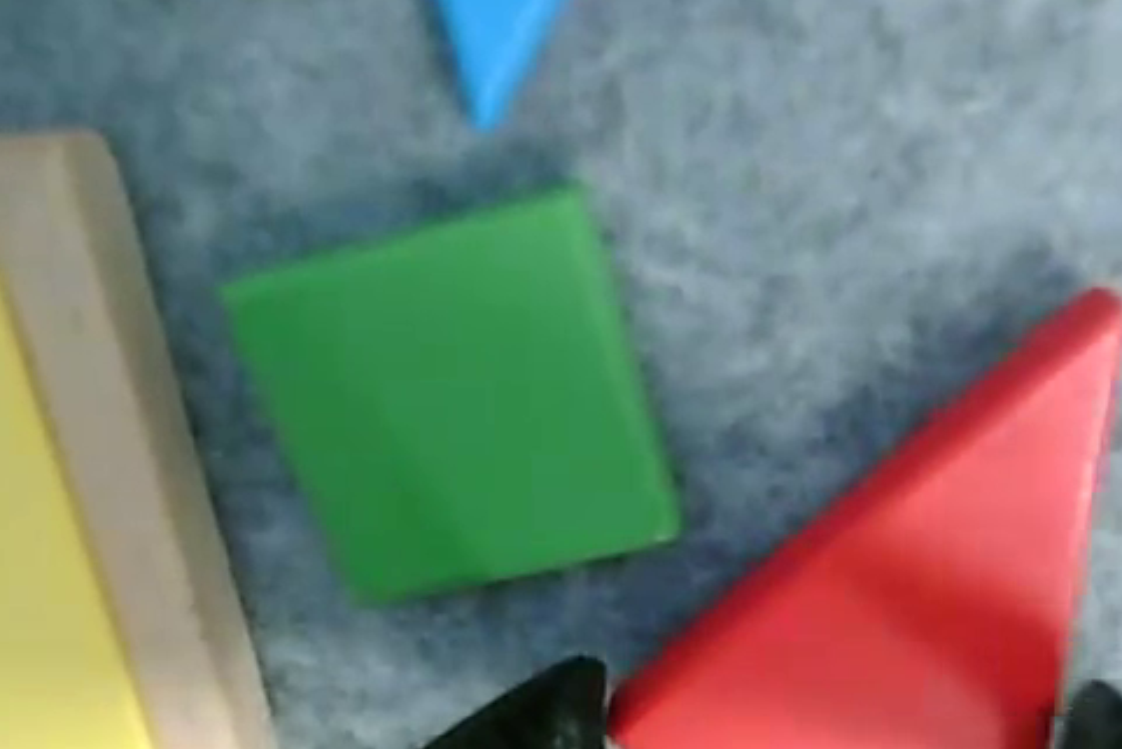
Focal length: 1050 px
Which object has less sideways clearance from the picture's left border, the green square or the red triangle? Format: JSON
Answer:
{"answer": "the green square"}
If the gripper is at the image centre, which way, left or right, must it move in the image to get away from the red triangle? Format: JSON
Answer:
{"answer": "left"}
